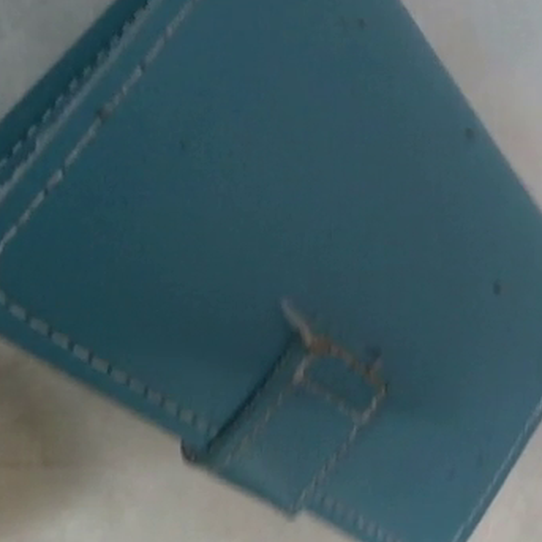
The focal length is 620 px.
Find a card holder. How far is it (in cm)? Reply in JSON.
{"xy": [286, 247], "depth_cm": 8.8}
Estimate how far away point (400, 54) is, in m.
0.094
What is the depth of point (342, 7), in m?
0.086
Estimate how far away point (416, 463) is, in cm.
11.3
